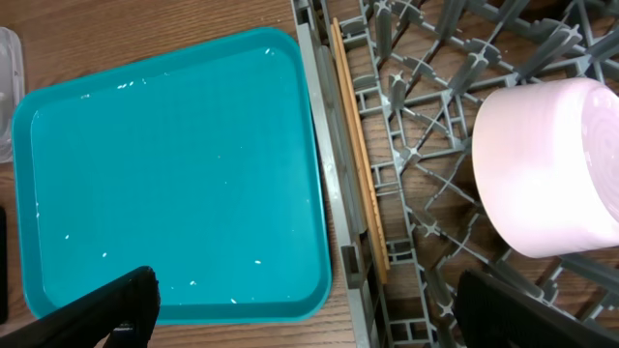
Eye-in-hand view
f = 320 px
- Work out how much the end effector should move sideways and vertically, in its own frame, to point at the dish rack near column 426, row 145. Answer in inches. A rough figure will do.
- 4 inches to the right, 1 inch down
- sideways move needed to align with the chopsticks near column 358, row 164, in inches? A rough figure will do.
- 2 inches to the right
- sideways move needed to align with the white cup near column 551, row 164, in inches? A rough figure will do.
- 5 inches to the right
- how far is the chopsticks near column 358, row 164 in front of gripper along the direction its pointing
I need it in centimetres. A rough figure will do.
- approximately 18 centimetres
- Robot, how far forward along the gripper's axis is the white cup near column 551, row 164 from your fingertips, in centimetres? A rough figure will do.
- approximately 8 centimetres
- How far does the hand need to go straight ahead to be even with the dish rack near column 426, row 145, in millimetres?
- approximately 207 millimetres
